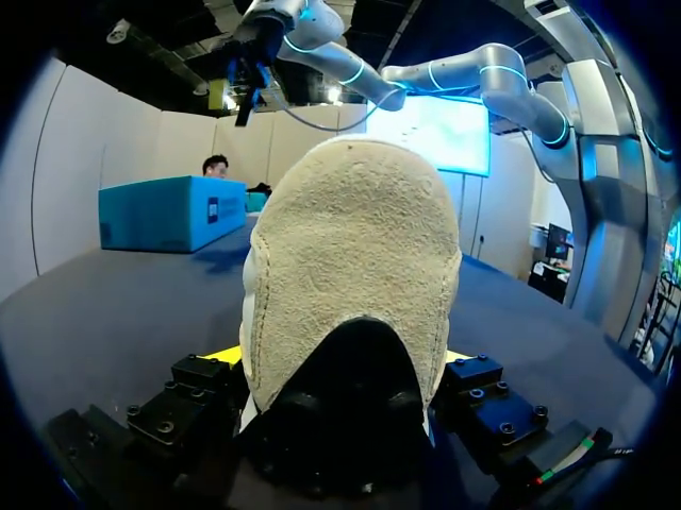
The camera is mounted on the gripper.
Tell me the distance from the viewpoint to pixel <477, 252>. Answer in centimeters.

220.0 centimeters

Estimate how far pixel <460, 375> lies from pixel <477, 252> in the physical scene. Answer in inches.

103.1 inches

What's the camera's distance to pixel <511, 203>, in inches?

79.5 inches

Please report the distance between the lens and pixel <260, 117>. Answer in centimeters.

217.0 centimeters

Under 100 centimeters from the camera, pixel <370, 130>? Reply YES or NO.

NO

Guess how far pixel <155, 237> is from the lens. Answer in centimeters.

32.4 centimeters

